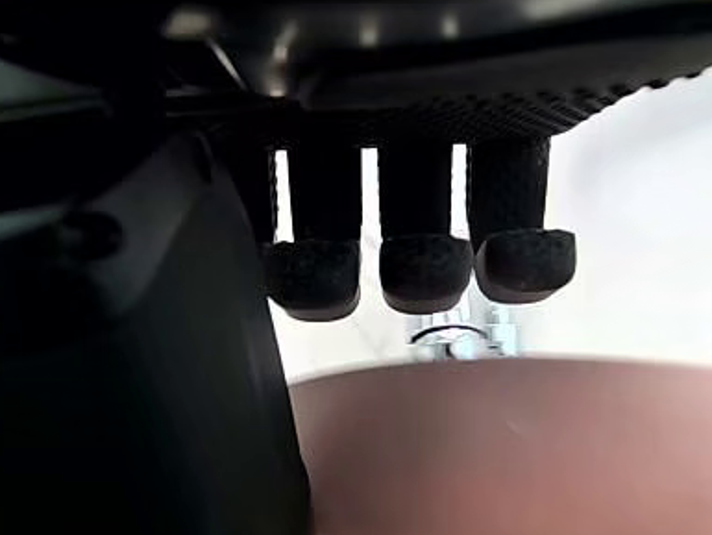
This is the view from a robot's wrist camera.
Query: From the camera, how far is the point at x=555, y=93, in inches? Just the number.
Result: 2.6
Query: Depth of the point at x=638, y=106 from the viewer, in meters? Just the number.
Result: 0.348
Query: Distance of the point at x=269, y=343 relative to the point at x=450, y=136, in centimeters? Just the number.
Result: 5.0
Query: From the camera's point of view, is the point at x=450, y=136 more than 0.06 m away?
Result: yep
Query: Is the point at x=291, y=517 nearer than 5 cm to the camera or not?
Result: nope
